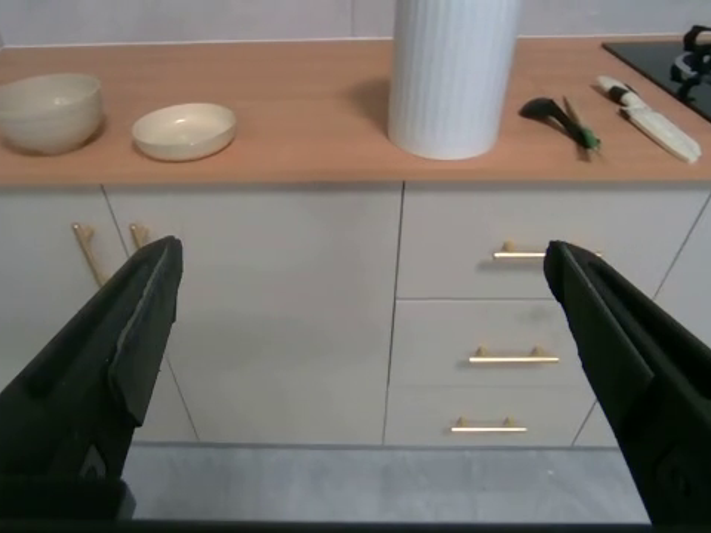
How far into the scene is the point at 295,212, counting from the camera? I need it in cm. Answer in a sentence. The camera sees the point at 295,212 at a depth of 61.0 cm.
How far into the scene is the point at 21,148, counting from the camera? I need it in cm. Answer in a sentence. The camera sees the point at 21,148 at a depth of 58.6 cm.
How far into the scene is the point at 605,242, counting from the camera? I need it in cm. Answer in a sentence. The camera sees the point at 605,242 at a depth of 65.6 cm.
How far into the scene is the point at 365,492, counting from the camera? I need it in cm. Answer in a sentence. The camera sees the point at 365,492 at a depth of 101.0 cm.
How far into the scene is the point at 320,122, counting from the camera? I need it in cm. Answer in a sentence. The camera sees the point at 320,122 at a depth of 65.0 cm.
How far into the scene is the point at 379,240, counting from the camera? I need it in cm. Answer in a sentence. The camera sees the point at 379,240 at a depth of 64.2 cm.
